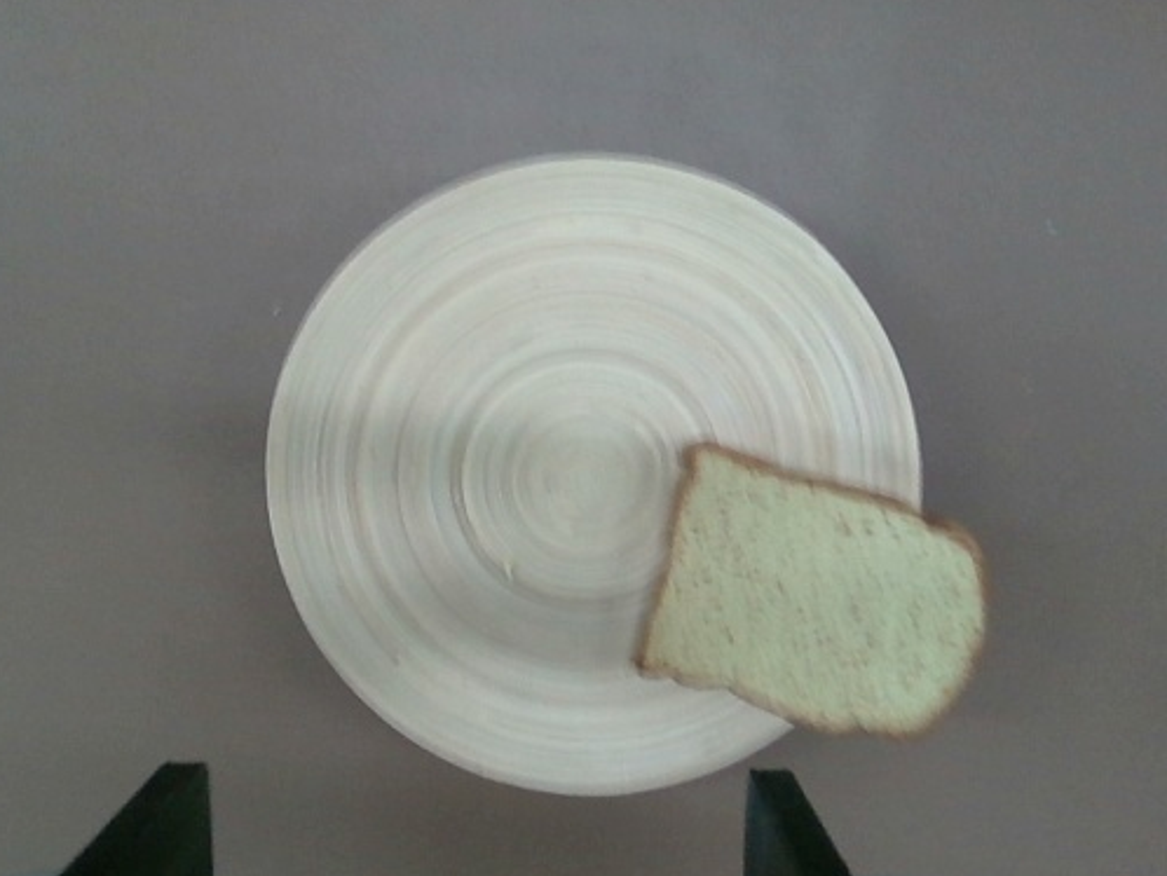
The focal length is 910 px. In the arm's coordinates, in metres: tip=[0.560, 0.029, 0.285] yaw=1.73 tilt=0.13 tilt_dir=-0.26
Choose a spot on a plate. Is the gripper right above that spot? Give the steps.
Plate: at (488, 460)
Going straight down, the gripper lands at: (548, 452)
Gap right in the picture ≈ -0.029 m
Gap up in the picture ≈ -0.003 m
Picture right, in the arm's axes = (cos(yaw), sin(yaw)) = (cos(1.73), sin(1.73)) = (-0.159, 0.987)
Picture up, in the arm's axes = (-sin(yaw), cos(yaw)) = (-0.987, -0.159)
Move = gap right × picture right + gap up × picture up = -0.029 × (-0.159, 0.987) + (-0.003) × (-0.987, -0.159) = (0.008, -0.028) m
Target = tip + move = (0.560, 0.029) + (0.008, -0.028) = (0.568, 0.001) m
Length of the move = √(0.008² + (-0.028)²) = 0.029 m
Lined up (within 0.02 m)? 0.029 ≥ 0.02, so no
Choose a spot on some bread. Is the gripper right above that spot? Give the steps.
Bread: at (814, 621)
Going straight down, the gripper lands at: (548, 452)
Gap right in the picture ≈ 0.121 m
Gap up in the picture ≈ -0.069 m
Picture right, in the arm's axes = (cos(yaw), sin(yaw)) = (cos(1.73), sin(1.73)) = (-0.159, 0.987)
Picture up, in the arm's axes = (-sin(yaw), cos(yaw)) = (-0.987, -0.159)
Move = gap right × picture right + gap up × picture up = 0.121 × (-0.159, 0.987) + (-0.069) × (-0.987, -0.159) = (0.049, 0.130) m
Target = tip + move = (0.560, 0.029) + (0.049, 0.130) = (0.609, 0.159) m
Length of the move = √(0.049² + 0.130²) = 0.139 m
Lined up (within 0.02 m)? 0.139 ≥ 0.02, so no
